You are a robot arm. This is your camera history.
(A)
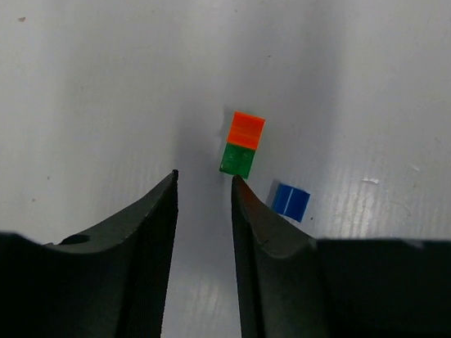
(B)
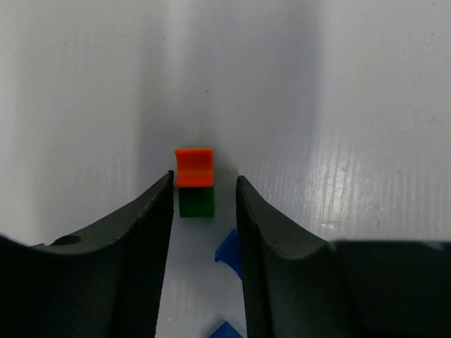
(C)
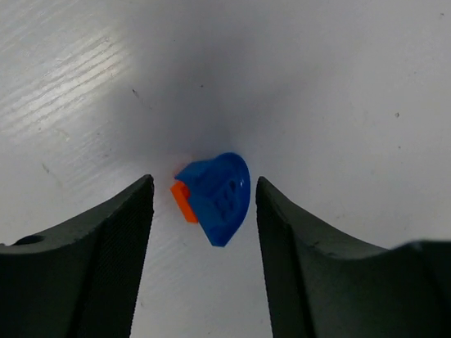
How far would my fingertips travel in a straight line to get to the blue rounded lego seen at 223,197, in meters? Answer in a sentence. Measured at the fingertips, my distance to the blue rounded lego seen at 223,197 is 0.027 meters.
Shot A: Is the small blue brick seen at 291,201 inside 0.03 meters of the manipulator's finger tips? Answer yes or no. No.
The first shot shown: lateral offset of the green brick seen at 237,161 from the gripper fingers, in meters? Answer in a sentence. In the left-right direction, the green brick seen at 237,161 is displaced from the claw by 0.017 meters right.
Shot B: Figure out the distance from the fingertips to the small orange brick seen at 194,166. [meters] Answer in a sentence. Distance from the claw tips to the small orange brick seen at 194,166 is estimated at 0.013 meters.
